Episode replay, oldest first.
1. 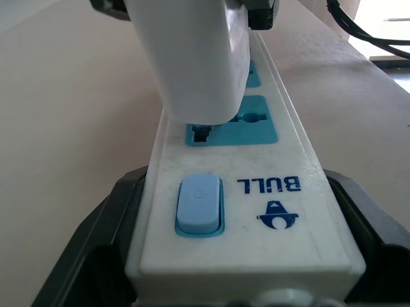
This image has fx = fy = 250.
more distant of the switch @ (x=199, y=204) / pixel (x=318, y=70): Pixel (x=318, y=70)
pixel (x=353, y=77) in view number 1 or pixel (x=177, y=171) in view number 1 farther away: Pixel (x=353, y=77) in view number 1
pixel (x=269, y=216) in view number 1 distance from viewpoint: 6.6 centimetres
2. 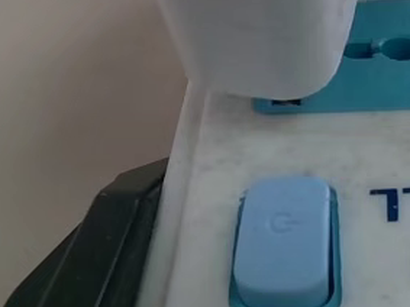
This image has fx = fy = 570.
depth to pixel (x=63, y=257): 7.4 centimetres
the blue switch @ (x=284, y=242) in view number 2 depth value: 6.7 centimetres
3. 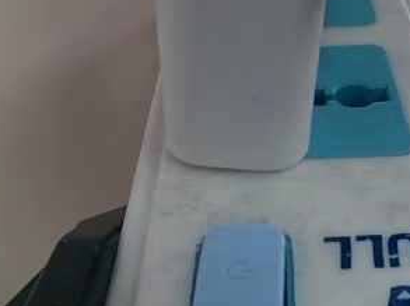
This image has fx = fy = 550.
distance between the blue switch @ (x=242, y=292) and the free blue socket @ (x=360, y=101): 5.0 centimetres
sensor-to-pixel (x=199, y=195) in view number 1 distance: 6.7 centimetres
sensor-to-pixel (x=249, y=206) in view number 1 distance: 6.9 centimetres
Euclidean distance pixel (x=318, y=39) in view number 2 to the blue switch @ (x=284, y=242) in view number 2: 2.5 centimetres
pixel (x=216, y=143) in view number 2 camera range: 8.3 centimetres
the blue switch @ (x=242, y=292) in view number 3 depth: 6.7 centimetres
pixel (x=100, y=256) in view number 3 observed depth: 8.0 centimetres
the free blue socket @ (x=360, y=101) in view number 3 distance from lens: 10.1 centimetres
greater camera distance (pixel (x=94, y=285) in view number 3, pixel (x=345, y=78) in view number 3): Pixel (x=345, y=78) in view number 3
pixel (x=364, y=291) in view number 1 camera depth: 6.2 centimetres
